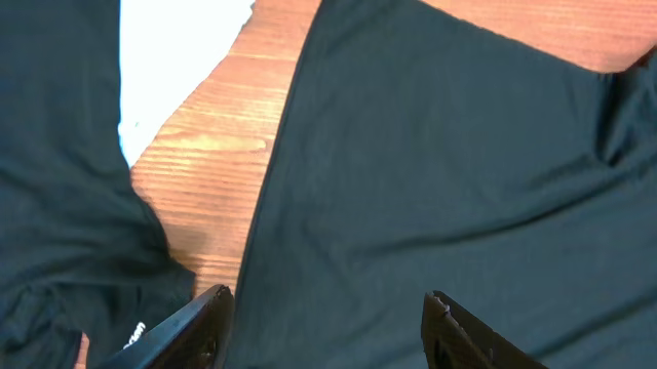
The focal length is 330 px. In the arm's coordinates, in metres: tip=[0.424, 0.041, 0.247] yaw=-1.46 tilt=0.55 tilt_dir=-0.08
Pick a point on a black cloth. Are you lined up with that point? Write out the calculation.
Black cloth: at (462, 175)
Spot straight below the gripper: (300, 237)
Gap right in the image ≈ 0.176 m
Gap up in the image ≈ 0.067 m
Image right, in the arm's axes = (cos(yaw), sin(yaw)) = (cos(-1.46), sin(-1.46)) = (0.111, -0.994)
Image up, in the arm's axes = (-sin(yaw), cos(yaw)) = (0.994, 0.111)
Move = gap right × image right + gap up × image up = 0.176 × (0.111, -0.994) + 0.067 × (0.994, 0.111) = (0.086, -0.168) m
New position = tip + move = (0.424, 0.041) + (0.086, -0.168) = (0.510, -0.127) m
Length of the move = √(0.086² + (-0.168)²) = 0.189 m
Lined up (within 0.02 m)? 0.189 ≥ 0.02, so no
